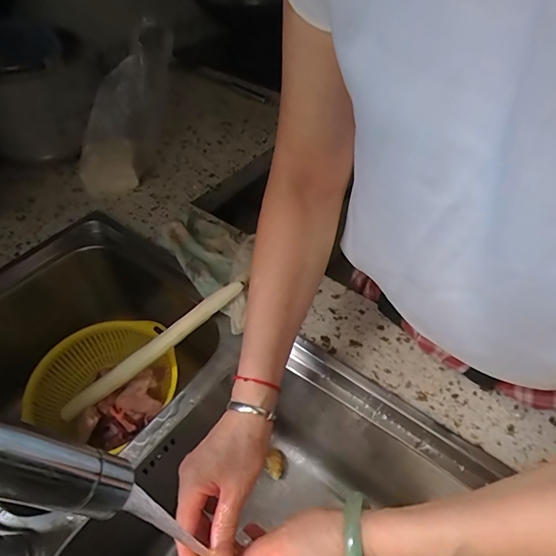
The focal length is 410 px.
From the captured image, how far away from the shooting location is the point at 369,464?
23.88 inches

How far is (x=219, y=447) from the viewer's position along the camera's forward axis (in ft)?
1.124

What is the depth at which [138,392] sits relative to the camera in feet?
1.994

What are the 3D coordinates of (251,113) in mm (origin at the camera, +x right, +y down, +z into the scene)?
(-59, -359, 892)

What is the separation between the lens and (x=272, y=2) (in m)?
0.983

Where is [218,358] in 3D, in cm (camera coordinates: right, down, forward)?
(-7.4, 10.0, 50.7)

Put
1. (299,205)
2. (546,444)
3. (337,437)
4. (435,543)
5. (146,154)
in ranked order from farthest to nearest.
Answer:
1. (146,154)
2. (337,437)
3. (546,444)
4. (299,205)
5. (435,543)

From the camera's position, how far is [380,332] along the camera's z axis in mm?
516

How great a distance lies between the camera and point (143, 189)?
2.341 feet

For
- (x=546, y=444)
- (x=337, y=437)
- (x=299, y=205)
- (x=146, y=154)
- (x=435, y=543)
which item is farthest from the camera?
(x=146, y=154)

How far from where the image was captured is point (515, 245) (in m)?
0.211

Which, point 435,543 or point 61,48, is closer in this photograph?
point 435,543

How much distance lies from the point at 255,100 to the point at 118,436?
750 mm

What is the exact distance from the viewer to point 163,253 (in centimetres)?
73.3

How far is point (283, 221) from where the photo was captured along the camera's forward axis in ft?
1.217

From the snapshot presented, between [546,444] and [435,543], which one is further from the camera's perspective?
[546,444]

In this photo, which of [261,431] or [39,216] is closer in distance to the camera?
[261,431]

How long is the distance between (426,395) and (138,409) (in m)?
0.410

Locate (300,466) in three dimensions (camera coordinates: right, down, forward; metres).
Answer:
(0.034, 0.280, 0.604)

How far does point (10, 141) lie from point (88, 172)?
0.997 ft

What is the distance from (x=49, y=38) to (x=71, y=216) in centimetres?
33.6

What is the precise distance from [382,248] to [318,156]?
0.315 ft

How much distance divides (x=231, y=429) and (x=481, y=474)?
0.262 m
